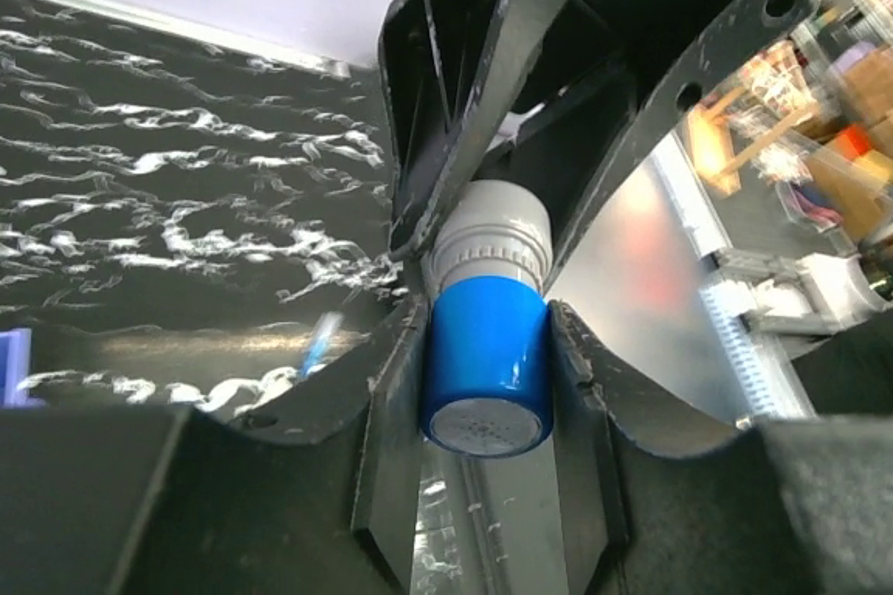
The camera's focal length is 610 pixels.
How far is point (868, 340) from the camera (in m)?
0.943
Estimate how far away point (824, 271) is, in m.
1.061
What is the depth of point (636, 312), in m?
0.790
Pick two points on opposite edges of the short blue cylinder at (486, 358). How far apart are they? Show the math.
True size ≈ 3.8 cm
Opposite edges: (486, 276), (486, 456)
Size in the image = 456 - 276 = 180 px
